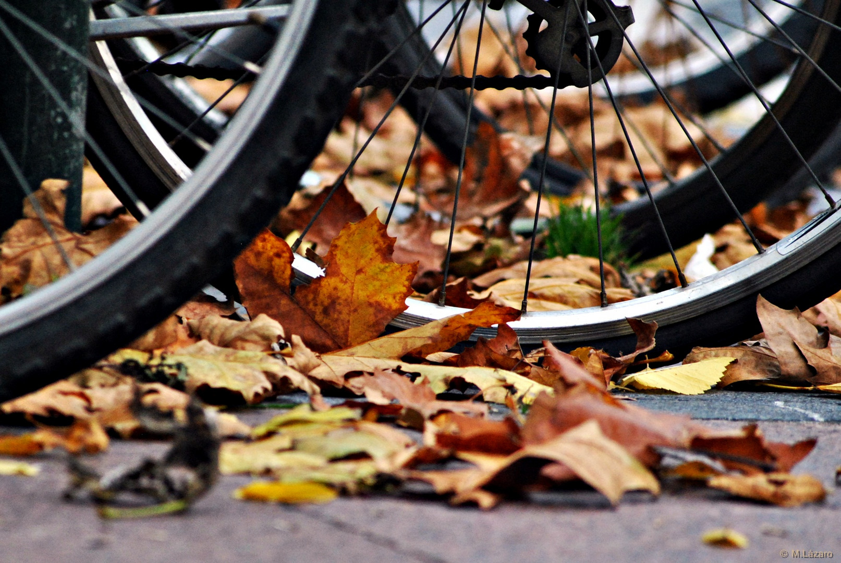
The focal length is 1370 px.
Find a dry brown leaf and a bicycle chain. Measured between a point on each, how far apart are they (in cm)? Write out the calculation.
Dry brown leaf: at (577, 462), depth ≈ 51.5 cm
Bicycle chain: at (372, 79), depth ≈ 83.2 cm
Offset across the image ≈ 21.1 cm
Depth offset = 83.2 − 51.5 = 31.7 cm
Straight-line distance = √(offset across the image² + depth offset²) = √(21.1² + 31.7²) = 38.1 cm
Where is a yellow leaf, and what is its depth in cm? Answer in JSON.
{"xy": [237, 370], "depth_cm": 63.3}
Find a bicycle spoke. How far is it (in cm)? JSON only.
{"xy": [424, 122], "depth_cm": 77.6}
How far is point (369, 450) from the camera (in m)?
0.545
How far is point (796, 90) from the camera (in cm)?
89.0
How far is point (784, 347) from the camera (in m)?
0.752
